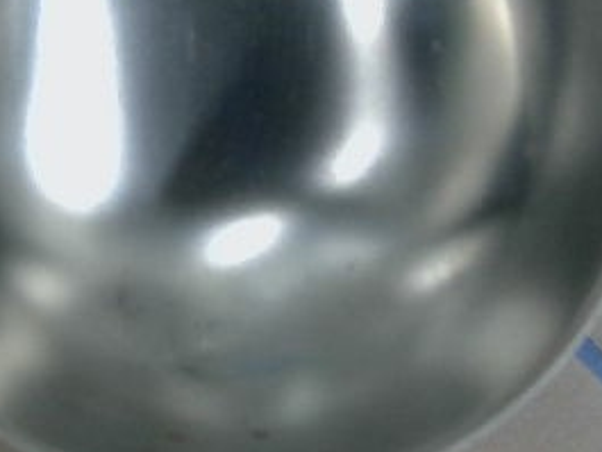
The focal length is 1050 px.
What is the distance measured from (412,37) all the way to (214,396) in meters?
0.058

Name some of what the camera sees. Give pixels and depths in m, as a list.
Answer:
- scoop (239, 67): 0.150 m

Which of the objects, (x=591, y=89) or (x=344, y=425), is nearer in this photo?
(x=344, y=425)

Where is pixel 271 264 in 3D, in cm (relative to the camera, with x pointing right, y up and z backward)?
(-0.4, -0.5, -14.2)

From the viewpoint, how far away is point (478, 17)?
152 mm

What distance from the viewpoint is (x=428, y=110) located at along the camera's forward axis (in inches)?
5.91

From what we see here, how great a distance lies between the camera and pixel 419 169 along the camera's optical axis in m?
0.148

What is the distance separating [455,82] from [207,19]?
0.117 feet

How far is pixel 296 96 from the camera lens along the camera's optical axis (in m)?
0.150

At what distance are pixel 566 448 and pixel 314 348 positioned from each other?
410 mm

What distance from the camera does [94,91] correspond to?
144mm

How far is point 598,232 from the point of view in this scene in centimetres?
15.2

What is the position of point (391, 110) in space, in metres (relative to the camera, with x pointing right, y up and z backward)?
(0.012, 0.016, -0.150)

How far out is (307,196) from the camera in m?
0.147

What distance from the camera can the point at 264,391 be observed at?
0.133m
